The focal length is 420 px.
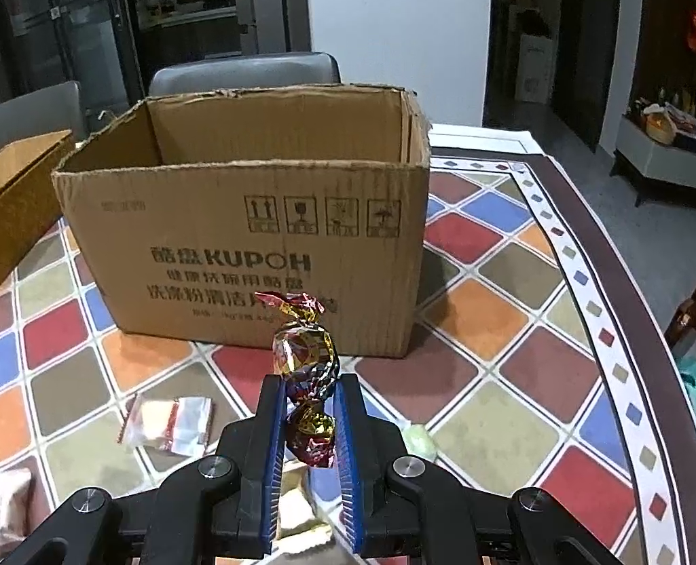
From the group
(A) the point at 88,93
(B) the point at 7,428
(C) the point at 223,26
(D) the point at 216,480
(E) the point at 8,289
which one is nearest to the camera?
(D) the point at 216,480

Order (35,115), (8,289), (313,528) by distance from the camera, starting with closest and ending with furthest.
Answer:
(313,528), (8,289), (35,115)

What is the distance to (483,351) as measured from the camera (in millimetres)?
299

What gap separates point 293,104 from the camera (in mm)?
313

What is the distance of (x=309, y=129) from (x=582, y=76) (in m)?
3.055

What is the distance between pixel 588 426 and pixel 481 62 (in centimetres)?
130.8

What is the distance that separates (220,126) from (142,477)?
0.919ft

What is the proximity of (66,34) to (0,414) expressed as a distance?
5.849 ft

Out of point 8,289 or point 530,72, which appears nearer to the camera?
point 8,289

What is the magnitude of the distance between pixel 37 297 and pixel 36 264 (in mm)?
69

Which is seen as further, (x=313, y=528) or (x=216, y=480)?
(x=313, y=528)

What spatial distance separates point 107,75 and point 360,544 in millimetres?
1914

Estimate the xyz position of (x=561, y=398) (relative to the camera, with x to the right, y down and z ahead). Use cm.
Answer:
(15.3, 8.2, 26.3)

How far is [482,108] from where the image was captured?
132.5cm

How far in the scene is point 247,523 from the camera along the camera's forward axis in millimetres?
61

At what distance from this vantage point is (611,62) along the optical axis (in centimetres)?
197.5

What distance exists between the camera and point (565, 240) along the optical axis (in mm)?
399

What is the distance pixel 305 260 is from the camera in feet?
0.772

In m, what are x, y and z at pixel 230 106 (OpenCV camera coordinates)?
(-0.095, -0.147, 0.316)

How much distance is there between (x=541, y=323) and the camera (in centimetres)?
31.7

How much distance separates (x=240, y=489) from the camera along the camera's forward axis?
0.070 m

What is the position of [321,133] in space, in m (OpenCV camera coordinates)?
(-0.020, -0.122, 0.328)

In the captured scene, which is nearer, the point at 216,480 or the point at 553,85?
the point at 216,480
